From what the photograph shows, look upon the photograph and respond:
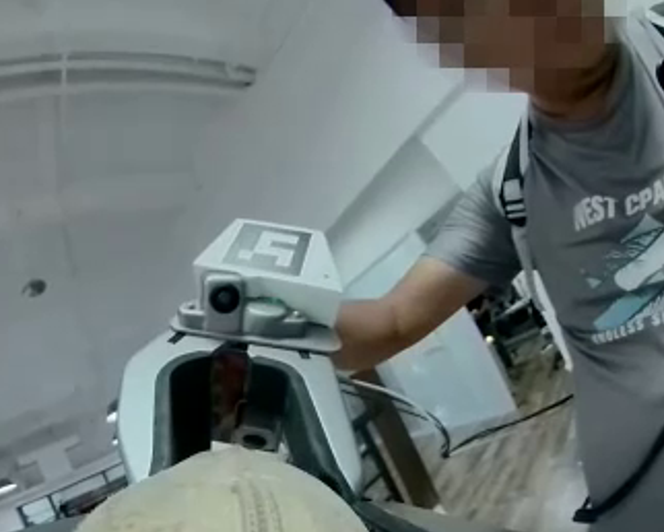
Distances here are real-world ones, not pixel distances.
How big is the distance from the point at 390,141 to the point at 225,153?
167.1cm

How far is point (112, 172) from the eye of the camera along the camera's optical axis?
2.523 m

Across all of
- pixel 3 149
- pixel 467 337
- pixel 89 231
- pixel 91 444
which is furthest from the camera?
pixel 91 444

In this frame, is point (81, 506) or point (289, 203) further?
point (81, 506)

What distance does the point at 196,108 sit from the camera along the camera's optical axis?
2623mm

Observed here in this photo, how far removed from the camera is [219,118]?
2879 millimetres

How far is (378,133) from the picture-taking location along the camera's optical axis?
2.045m

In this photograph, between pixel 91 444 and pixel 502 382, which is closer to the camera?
pixel 502 382

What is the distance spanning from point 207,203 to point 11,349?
3606 mm

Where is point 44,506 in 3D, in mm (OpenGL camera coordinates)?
(-7776, -6269, -4420)

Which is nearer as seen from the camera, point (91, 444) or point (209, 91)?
point (209, 91)

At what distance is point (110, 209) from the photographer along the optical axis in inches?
107.90

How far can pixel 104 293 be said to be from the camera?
352.9 cm

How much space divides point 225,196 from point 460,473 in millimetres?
3625

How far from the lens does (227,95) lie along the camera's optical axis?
8.846ft

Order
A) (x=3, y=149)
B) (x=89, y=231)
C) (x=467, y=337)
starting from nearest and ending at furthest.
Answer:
(x=3, y=149), (x=89, y=231), (x=467, y=337)

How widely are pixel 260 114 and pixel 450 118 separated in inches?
61.20

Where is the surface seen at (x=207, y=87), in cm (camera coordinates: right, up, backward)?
(-88.4, 144.9, -228.6)

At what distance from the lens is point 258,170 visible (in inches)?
106.68

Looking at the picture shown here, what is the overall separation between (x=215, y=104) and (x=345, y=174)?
4.822 feet

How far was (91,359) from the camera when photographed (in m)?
4.213

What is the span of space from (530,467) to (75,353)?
6.161m

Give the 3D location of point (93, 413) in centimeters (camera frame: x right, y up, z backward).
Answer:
(-562.1, -328.9, -537.8)
